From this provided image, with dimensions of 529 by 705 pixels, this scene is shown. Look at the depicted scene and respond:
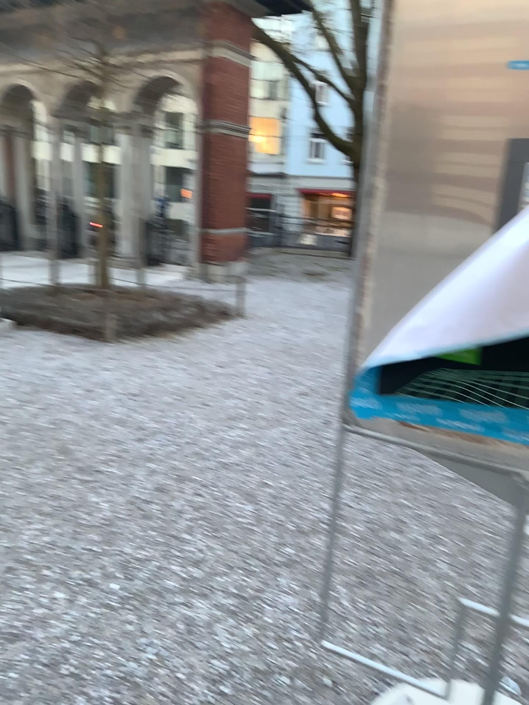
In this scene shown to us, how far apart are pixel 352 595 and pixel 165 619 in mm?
751

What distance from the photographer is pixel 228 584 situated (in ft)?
7.86

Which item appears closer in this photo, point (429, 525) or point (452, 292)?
point (452, 292)

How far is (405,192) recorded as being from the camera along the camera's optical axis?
1.38 m

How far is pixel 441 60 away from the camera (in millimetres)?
1283

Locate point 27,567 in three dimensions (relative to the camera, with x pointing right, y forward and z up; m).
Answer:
(-0.98, 2.45, -0.93)

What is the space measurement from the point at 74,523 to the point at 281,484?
112 centimetres

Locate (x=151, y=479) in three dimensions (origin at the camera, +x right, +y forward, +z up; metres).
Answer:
(-0.62, 3.27, -0.75)

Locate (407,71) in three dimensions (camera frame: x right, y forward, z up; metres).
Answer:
(0.32, 1.32, 0.61)

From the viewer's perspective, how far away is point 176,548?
2.62 metres

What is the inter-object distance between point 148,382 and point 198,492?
199 cm

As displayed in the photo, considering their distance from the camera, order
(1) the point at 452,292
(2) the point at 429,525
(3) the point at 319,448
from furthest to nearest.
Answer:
(3) the point at 319,448
(2) the point at 429,525
(1) the point at 452,292

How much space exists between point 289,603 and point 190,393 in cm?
262

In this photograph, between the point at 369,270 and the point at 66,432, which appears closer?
the point at 369,270

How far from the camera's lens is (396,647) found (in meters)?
2.07

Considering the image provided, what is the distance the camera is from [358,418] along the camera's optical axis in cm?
155

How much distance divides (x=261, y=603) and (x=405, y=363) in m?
1.33

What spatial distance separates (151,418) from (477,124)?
3.32m

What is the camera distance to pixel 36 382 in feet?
16.0

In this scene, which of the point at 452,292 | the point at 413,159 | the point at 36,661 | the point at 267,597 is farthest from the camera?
the point at 267,597

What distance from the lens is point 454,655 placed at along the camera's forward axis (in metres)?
2.02

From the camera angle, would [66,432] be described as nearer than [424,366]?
No

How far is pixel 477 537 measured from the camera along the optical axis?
2.80 m
